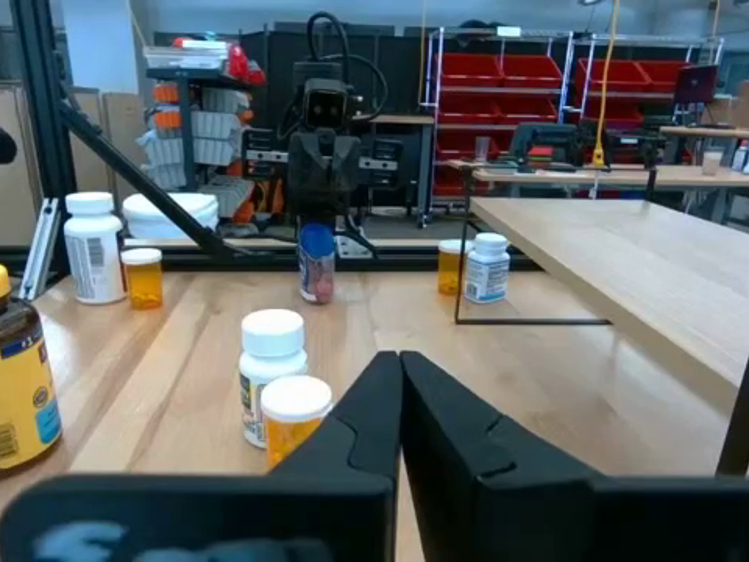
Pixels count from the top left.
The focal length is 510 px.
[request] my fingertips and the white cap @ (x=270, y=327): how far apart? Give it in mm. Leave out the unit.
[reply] 247
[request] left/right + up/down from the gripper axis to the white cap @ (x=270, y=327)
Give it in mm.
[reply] left: 64; down: 95
